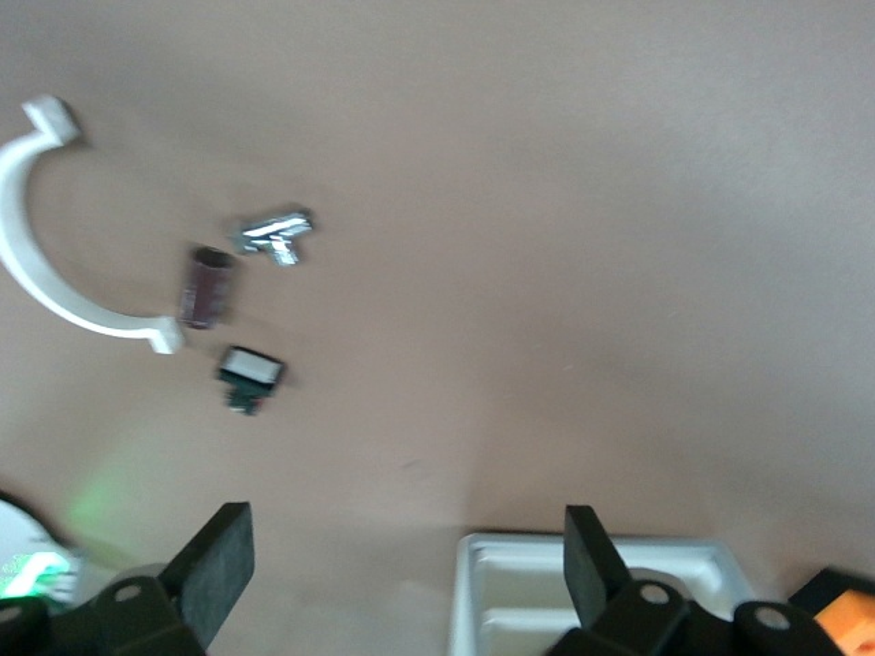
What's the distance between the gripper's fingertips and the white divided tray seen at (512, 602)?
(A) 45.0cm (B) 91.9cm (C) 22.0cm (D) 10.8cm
(A) 45.0cm
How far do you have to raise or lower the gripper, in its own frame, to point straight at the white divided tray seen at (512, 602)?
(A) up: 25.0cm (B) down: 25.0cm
(B) down: 25.0cm
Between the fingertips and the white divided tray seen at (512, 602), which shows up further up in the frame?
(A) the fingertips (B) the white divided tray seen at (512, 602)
(A) the fingertips
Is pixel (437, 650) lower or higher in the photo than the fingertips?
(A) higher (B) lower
(B) lower
